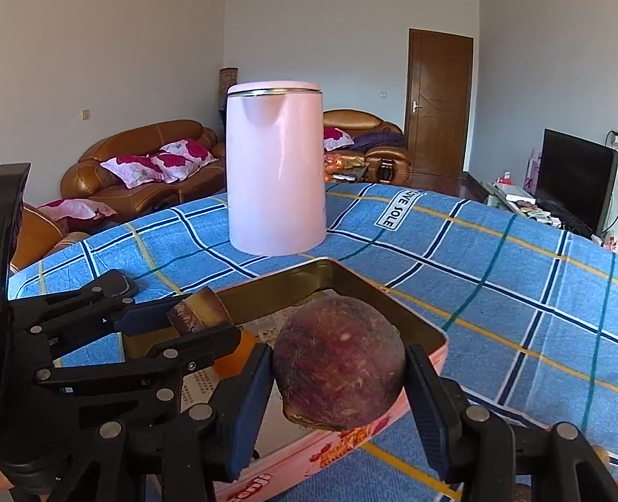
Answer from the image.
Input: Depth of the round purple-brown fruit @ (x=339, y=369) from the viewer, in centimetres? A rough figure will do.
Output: About 9 cm.
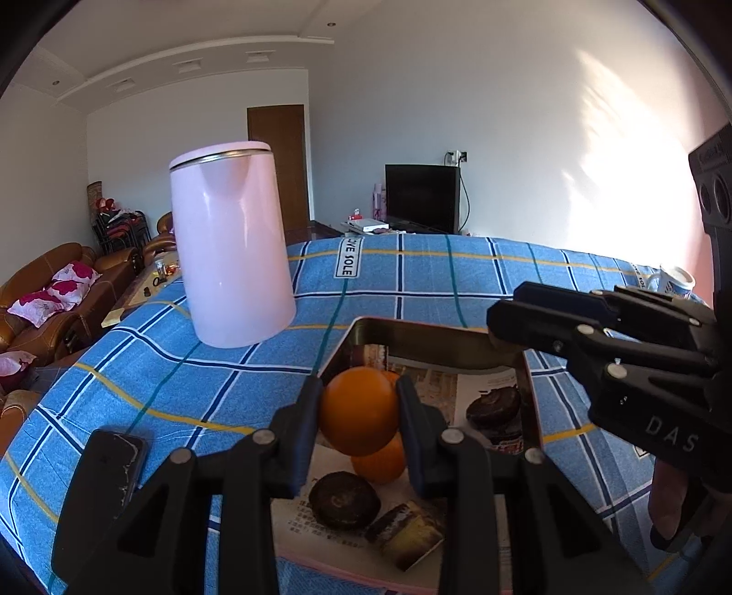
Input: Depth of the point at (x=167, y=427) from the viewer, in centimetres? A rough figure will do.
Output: About 18 cm.
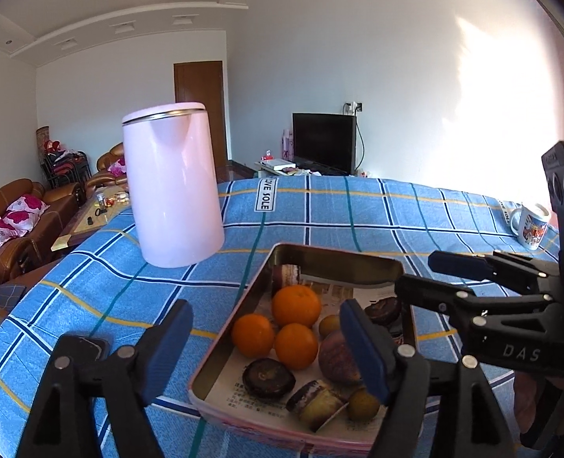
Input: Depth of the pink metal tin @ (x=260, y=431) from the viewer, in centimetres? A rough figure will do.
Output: About 10 cm.
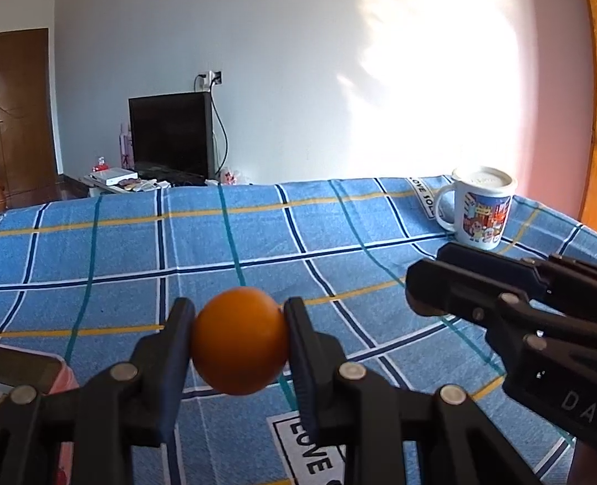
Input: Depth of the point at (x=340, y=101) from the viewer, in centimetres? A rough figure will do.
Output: About 126 cm.
